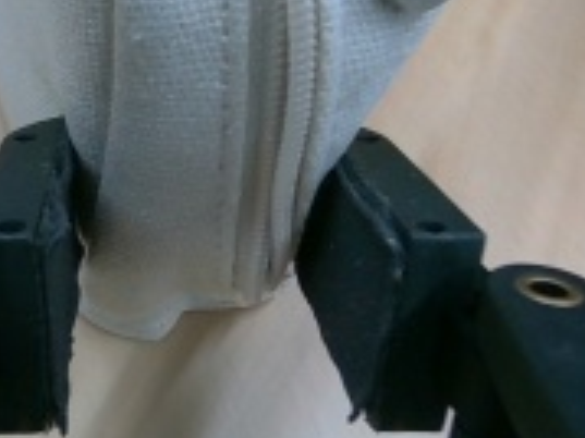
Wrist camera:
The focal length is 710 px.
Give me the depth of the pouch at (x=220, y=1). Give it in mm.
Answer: That's 72 mm.
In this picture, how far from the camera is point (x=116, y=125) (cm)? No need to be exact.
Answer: Roughly 8 cm from the viewpoint.
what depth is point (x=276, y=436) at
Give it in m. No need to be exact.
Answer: Close to 0.13 m.
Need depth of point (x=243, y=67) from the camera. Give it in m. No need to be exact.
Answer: 0.08 m or so.
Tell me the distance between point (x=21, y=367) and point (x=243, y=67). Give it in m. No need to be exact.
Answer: I'd say 0.04 m.
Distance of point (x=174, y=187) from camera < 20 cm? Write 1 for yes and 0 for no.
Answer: 1
